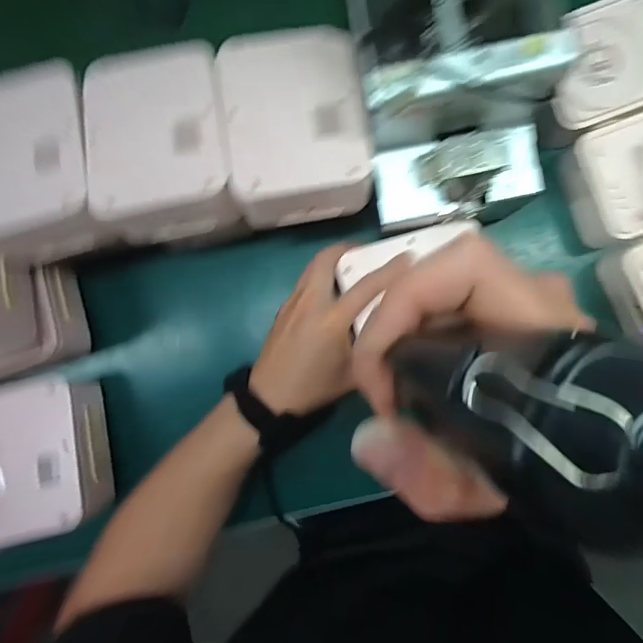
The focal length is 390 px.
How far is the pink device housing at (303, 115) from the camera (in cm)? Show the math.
Edge pixels: (281, 30), (308, 223)
Real size ≈ 14.2 cm
Size in the image = √((308 - 281)² + (223 - 30)²) = 195 px
Distance = focal length × real size / size in the image = 390 × 14.2 / 195 = 28.4 cm
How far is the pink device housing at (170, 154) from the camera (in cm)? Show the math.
Edge pixels: (137, 51), (168, 243)
Real size ≈ 14.5 cm
Size in the image = √((168 - 137)² + (243 - 51)²) = 194 px
Distance = focal length × real size / size in the image = 390 × 14.5 / 194 = 29.1 cm
